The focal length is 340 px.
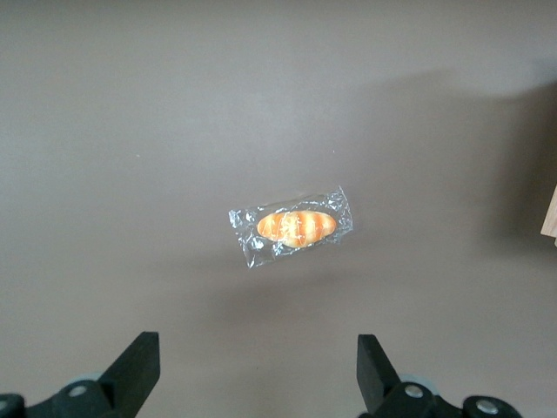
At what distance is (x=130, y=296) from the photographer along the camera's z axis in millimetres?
588

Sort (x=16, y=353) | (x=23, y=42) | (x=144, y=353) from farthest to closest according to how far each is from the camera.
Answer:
(x=16, y=353)
(x=23, y=42)
(x=144, y=353)

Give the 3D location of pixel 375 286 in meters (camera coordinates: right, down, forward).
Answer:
(0.170, 0.130, 0.607)

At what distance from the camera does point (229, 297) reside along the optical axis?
596 mm

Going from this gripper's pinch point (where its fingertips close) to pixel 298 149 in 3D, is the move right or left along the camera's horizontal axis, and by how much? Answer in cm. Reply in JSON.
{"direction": "right", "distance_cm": 4.3}

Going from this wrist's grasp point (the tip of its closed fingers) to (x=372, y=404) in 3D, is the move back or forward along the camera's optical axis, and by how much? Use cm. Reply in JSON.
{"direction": "back", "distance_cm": 4.3}

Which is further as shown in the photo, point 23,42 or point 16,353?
point 16,353

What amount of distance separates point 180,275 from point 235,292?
0.327 ft

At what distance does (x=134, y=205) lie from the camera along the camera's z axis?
0.57 m

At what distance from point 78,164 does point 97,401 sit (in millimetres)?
551

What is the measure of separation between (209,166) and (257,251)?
0.17 metres

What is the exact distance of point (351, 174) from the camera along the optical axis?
58.0 cm

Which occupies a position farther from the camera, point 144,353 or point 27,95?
point 27,95

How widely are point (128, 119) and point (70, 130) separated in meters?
0.10

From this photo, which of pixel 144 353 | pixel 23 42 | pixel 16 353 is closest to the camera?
pixel 144 353

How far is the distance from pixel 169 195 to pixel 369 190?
342 mm

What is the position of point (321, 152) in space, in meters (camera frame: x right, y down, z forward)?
(0.069, -0.103, 0.573)

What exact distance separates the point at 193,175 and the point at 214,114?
4.21 inches

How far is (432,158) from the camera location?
0.58 metres

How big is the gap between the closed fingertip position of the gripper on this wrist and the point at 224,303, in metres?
0.46

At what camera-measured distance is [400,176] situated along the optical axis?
0.58 metres

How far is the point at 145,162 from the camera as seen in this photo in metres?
0.56

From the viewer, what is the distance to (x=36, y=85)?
1.773 feet

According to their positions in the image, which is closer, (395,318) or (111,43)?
(111,43)

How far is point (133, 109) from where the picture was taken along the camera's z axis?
1.806 feet

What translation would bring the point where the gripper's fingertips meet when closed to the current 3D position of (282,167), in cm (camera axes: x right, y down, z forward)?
(1.5, -13.0, 41.0)

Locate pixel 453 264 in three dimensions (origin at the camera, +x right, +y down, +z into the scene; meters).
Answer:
(0.313, 0.092, 0.609)
